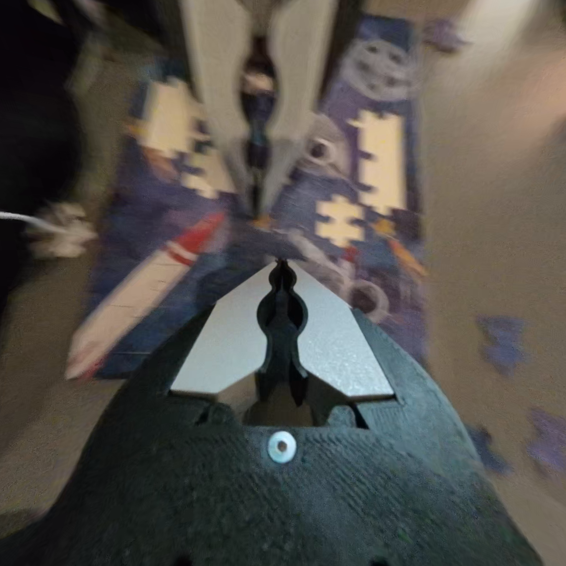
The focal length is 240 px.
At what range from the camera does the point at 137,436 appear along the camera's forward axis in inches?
2.16

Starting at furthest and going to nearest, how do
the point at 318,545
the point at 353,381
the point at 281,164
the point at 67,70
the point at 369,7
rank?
1. the point at 369,7
2. the point at 67,70
3. the point at 281,164
4. the point at 353,381
5. the point at 318,545

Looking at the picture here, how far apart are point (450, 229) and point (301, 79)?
14.2 centimetres

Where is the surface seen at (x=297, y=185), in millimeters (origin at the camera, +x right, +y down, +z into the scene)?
(11, -69, 169)

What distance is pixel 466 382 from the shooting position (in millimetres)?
156

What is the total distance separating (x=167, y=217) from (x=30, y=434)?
5.52 inches

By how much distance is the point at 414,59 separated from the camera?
19.9 cm

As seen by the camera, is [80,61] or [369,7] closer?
[80,61]

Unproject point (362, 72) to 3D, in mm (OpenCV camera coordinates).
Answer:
(64, -170, 192)

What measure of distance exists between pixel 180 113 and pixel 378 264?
0.583 ft

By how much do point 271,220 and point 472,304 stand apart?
0.498 feet

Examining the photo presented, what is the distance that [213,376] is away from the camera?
68 millimetres

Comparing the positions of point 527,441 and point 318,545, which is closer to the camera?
point 318,545

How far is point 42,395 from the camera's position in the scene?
131 mm

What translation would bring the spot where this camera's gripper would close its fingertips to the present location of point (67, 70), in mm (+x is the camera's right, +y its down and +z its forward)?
(-145, -129, 8)

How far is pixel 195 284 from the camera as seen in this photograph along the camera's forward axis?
0.492 ft

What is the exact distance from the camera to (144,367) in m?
0.071

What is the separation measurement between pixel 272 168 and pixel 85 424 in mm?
176

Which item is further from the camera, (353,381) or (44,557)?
(353,381)

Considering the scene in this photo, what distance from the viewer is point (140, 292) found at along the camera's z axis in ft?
0.479

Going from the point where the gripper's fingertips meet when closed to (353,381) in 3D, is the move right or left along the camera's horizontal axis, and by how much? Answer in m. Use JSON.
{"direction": "right", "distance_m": 0.020}

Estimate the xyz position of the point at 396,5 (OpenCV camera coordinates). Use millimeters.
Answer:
(99, -244, 208)

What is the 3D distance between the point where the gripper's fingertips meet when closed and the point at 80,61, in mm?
207

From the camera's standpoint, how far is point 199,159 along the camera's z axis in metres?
0.166

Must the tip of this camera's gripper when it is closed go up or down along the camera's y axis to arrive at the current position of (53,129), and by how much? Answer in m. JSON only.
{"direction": "up", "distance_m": 0.077}

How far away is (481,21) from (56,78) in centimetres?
34.5

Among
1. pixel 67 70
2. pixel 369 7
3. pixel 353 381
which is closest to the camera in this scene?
pixel 353 381
